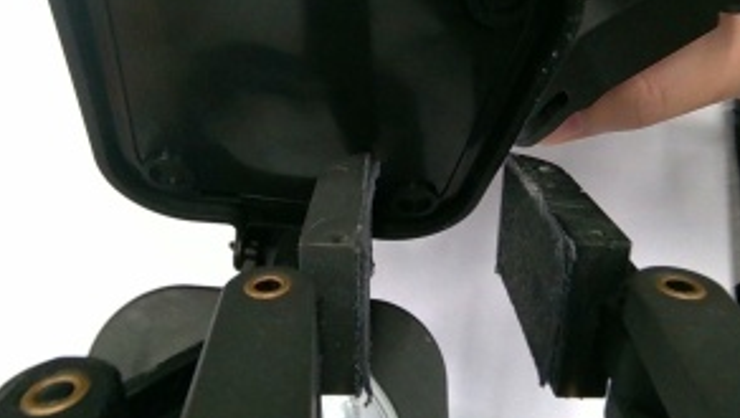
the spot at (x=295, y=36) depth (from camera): 7 cm.
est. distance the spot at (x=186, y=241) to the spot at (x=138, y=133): 13 cm.
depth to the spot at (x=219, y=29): 7 cm.
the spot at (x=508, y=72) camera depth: 7 cm.
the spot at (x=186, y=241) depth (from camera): 20 cm.
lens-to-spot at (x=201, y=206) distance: 9 cm.
